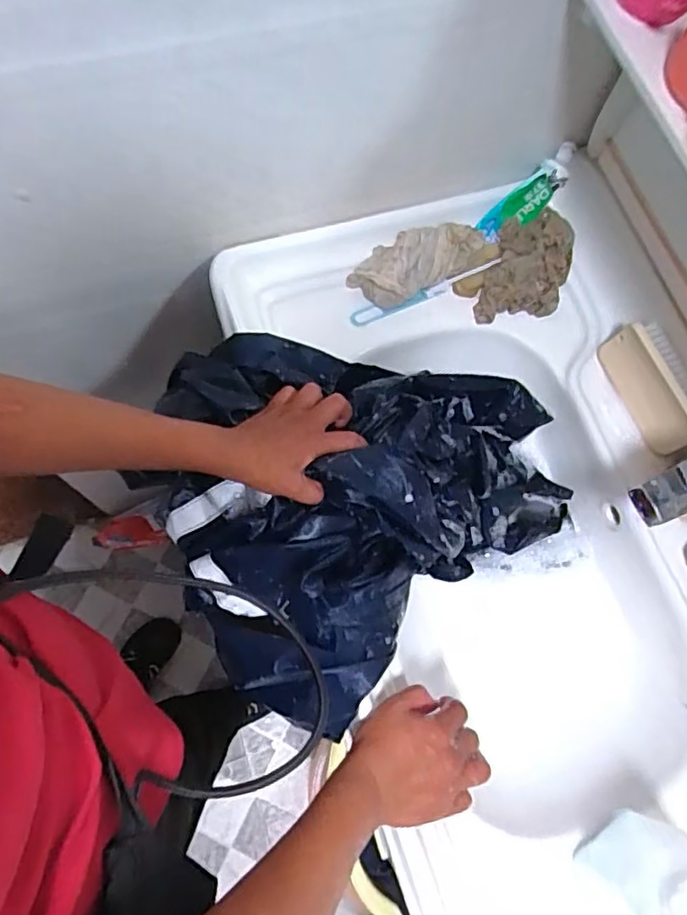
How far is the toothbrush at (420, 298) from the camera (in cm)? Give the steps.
Edge pixels: (350, 321), (500, 262)
Physical size parallel to the image plane ≈ 19.1 cm
Size in pixels = √((500 − 350)² + (321 − 262)²) = 161 px
Focal length ≈ 600 px
Distance from the camera = focal length × physical size ÷ size in pixels = 600 × 19.1 ÷ 161 = 71.2 cm
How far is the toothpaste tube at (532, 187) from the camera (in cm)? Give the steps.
Edge pixels: (480, 232), (575, 147)
Physical size parallel to the image plane ≈ 15.2 cm
Size in pixels = √((575 − 480)² + (232 − 147)²) = 127 px
Distance from the camera = focal length × physical size ÷ size in pixels = 600 × 15.2 ÷ 127 = 71.8 cm
